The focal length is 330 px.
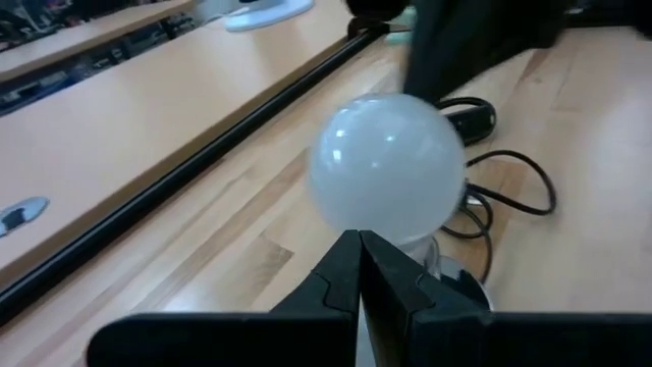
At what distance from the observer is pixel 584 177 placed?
269 mm

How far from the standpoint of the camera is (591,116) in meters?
0.325

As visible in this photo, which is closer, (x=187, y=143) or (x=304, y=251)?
(x=304, y=251)

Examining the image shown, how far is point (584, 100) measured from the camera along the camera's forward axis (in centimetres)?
34.8

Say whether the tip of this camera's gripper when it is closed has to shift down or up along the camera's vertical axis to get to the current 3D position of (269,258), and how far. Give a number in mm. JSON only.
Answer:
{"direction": "down", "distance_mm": 41}

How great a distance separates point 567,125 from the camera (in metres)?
0.323

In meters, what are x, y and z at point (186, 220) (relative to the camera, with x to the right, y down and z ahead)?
(-0.148, 0.036, 0.343)

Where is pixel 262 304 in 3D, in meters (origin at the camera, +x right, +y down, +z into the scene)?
(-0.050, 0.088, 0.245)

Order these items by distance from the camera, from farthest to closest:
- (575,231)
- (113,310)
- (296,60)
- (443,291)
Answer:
(296,60)
(113,310)
(575,231)
(443,291)

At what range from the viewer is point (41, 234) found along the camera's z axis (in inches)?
14.43

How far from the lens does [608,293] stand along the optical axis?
0.197 meters

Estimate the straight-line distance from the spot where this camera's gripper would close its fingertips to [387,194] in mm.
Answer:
20

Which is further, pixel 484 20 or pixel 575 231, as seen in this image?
pixel 575 231

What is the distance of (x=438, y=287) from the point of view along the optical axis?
0.219 feet

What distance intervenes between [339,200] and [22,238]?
17.10 inches

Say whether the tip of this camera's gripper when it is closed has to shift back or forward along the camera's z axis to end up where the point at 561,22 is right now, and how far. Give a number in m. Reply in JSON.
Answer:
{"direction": "forward", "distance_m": 0.028}

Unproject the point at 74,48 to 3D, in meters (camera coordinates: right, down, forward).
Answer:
(-0.979, -0.532, 1.259)

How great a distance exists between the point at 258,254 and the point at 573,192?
26.2 cm

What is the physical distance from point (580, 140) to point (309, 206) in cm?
26.0

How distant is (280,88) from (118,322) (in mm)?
583

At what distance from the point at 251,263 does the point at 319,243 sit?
60mm

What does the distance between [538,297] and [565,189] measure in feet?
0.354

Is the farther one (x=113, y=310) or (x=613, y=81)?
(x=613, y=81)

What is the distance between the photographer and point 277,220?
31.1cm

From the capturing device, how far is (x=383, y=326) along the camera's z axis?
0.247 feet

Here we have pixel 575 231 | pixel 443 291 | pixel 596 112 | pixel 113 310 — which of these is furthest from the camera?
pixel 596 112

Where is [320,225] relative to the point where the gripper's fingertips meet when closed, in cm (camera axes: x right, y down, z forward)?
(-1.8, 1.6, 18.4)
